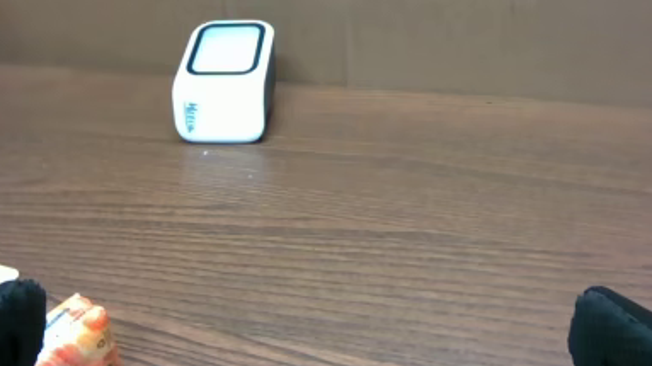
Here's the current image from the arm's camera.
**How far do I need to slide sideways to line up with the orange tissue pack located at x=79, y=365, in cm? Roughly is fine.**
left: 11

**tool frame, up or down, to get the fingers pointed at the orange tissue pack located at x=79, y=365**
down

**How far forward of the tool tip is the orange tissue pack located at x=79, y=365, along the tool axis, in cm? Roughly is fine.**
12

